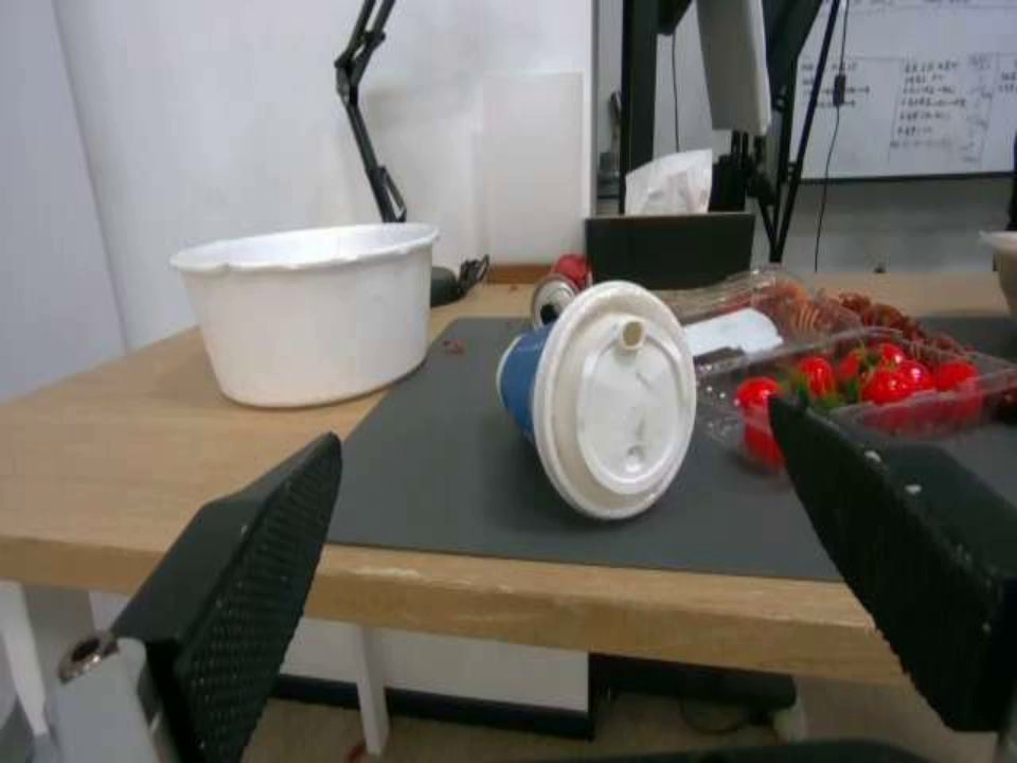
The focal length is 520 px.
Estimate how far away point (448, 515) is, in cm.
27.5
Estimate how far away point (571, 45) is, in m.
0.767
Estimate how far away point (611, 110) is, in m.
2.553
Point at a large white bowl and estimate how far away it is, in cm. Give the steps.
Position in the image: (308, 306)
Edge pixels: (200, 328), (429, 306)
Apparent size = √((429 - 200)² + (328 - 306)²) = 230 px
Real size ≈ 18.1 cm
Depth = focal length · real size / apparent size = 520 · 18.1 / 230 = 40.9 cm
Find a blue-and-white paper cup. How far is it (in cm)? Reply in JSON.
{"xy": [593, 398], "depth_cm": 24.0}
